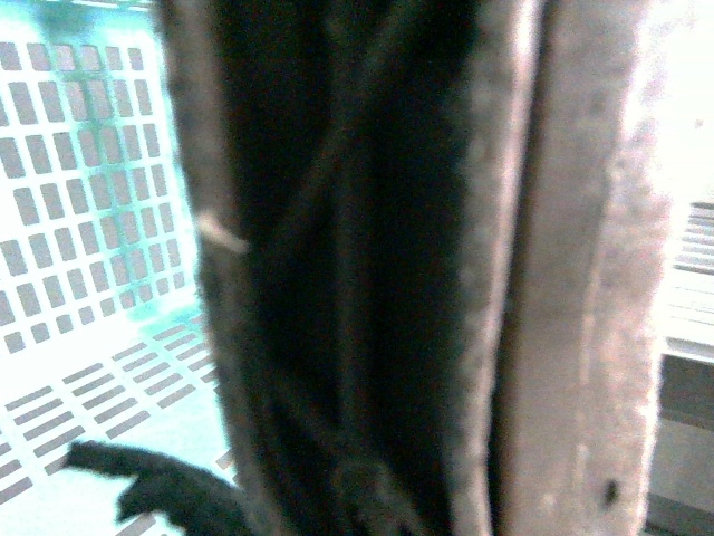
point 60,344 observed depth	0.270 meters
point 106,318 distance to camera	0.287 meters
d(point 60,344, point 106,318)	0.029 meters
